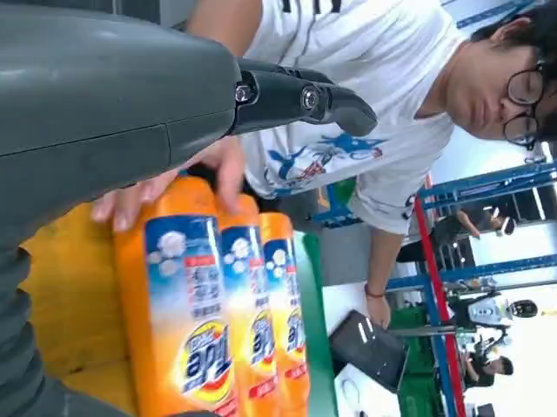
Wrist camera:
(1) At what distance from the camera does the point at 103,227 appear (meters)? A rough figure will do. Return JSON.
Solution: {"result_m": 0.32}
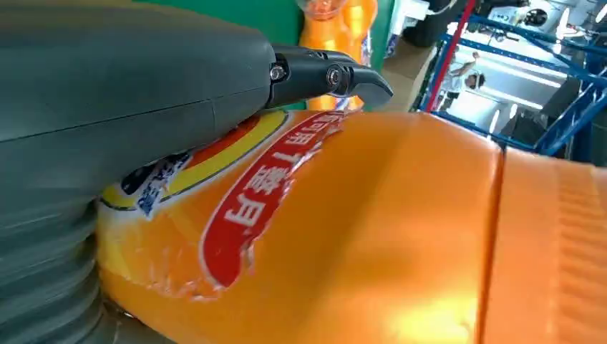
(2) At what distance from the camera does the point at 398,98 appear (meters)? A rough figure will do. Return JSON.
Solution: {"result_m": 1.01}
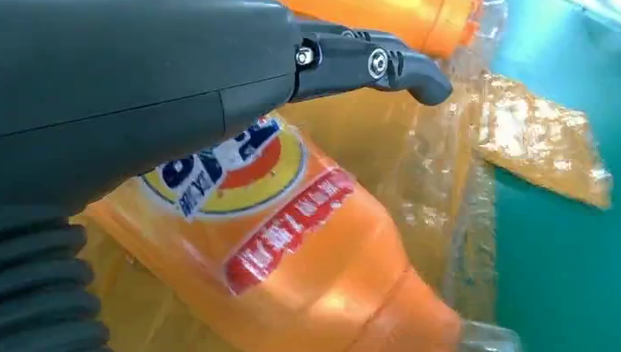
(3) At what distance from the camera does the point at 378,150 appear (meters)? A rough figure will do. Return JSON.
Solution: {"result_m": 0.23}
